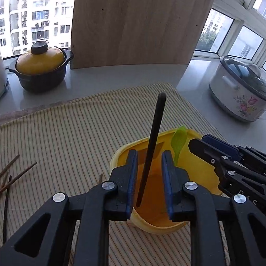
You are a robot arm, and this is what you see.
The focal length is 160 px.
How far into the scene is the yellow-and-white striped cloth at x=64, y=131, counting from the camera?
34.3 cm.
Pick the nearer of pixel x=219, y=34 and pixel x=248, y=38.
Pixel x=219, y=34.
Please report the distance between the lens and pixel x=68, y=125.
35.4 cm.
